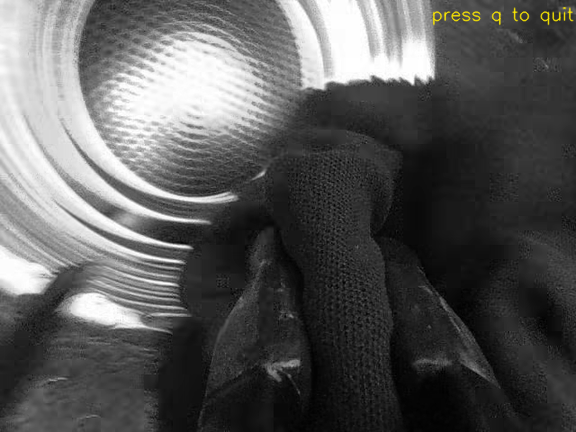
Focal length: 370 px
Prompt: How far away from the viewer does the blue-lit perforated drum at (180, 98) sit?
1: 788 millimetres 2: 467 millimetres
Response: 2

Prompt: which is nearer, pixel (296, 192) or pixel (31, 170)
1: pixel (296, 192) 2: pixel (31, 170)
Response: 1

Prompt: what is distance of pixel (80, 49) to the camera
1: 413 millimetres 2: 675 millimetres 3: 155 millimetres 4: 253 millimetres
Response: 1

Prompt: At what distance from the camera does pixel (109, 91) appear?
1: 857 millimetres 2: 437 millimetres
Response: 2

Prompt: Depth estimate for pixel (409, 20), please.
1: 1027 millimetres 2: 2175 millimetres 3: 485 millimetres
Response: 3

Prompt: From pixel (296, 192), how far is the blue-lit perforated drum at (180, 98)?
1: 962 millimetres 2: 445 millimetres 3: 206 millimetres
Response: 2

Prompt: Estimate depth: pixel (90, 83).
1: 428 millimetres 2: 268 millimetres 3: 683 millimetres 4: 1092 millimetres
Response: 1

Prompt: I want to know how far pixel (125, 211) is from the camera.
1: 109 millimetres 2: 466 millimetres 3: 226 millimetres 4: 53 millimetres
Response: 2

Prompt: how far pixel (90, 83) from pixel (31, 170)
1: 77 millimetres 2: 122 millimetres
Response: 2

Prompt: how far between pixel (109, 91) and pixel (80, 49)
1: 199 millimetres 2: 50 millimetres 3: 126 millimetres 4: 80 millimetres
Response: 2

